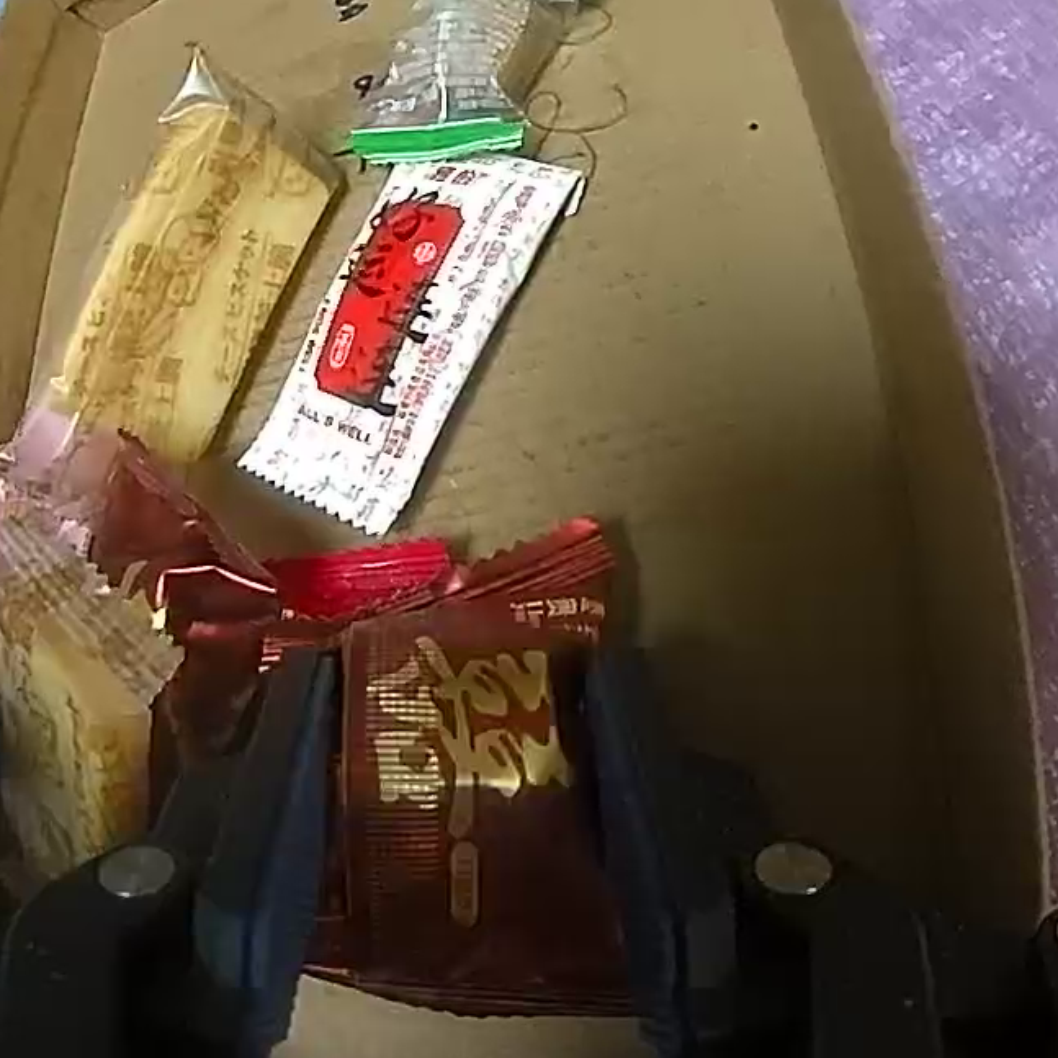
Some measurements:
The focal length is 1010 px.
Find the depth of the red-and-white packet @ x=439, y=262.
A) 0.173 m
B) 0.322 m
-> A) 0.173 m
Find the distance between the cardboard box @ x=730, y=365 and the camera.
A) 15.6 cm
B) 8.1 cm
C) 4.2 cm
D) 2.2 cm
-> A) 15.6 cm
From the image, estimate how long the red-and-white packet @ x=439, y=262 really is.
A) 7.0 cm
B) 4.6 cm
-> A) 7.0 cm
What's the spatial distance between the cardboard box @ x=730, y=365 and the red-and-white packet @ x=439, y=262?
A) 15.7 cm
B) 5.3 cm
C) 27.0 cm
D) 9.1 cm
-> B) 5.3 cm
